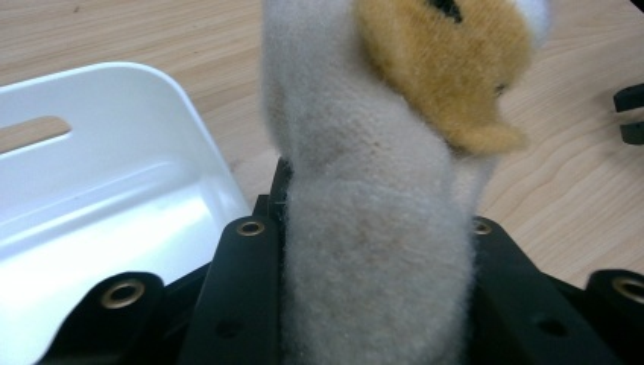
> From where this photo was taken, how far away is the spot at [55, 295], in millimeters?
The camera is 200 mm from the spot at [55, 295].
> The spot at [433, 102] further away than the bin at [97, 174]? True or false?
False
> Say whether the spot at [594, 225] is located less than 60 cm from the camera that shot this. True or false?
True
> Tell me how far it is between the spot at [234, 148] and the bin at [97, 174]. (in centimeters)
Around 9.5 cm.
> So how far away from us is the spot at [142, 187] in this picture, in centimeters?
Looks like 23.5 cm.
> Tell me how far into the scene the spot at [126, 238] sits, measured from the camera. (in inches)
8.7 in, roughly.
